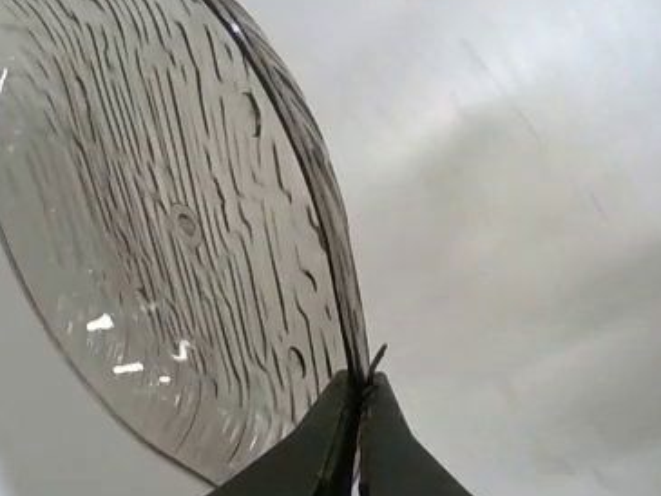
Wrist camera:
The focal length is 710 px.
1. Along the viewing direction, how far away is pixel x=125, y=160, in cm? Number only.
18.9
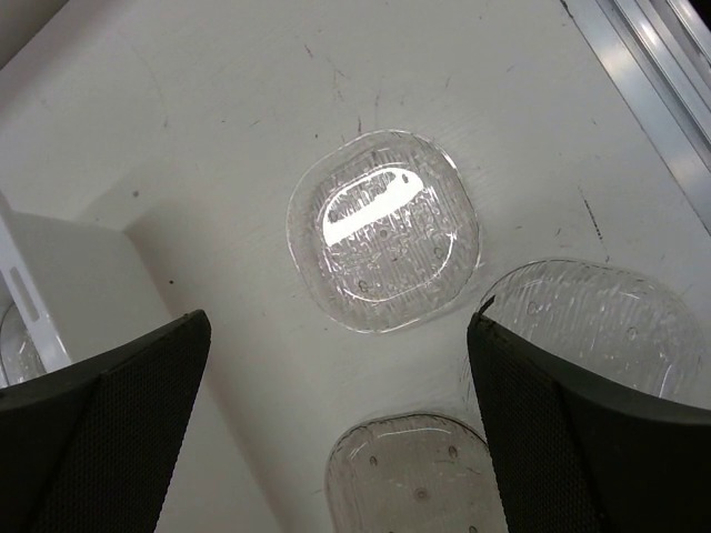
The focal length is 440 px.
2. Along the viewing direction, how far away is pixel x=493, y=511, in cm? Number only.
32.4
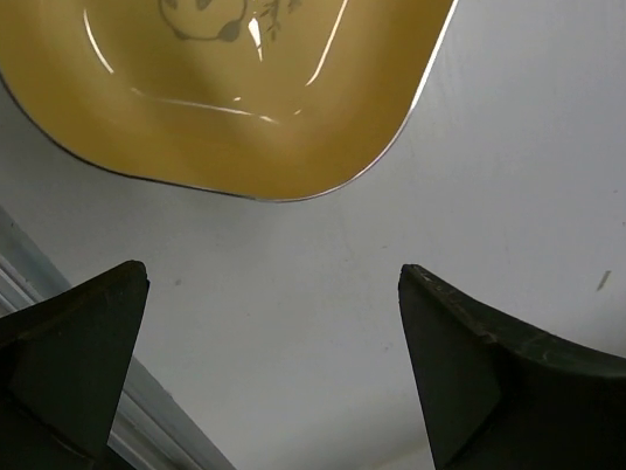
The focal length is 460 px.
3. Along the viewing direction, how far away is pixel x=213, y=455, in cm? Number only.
32.1
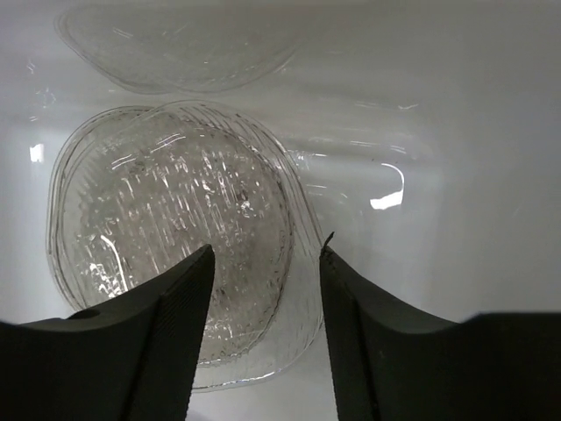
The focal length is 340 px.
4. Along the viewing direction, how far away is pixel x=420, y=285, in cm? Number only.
19.1
